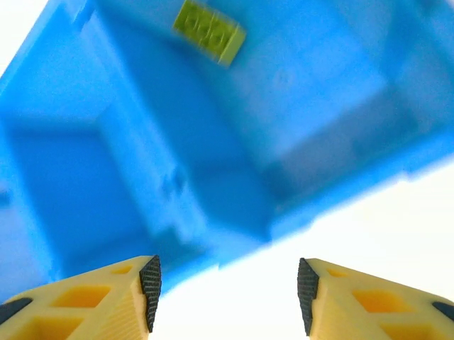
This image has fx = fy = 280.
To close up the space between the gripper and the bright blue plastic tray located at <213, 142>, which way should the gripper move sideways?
Left
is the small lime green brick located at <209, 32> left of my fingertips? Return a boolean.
True
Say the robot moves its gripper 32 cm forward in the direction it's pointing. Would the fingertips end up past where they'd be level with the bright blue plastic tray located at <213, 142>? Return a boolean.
True
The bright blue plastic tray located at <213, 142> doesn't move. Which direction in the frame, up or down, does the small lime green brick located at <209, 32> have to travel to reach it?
Down
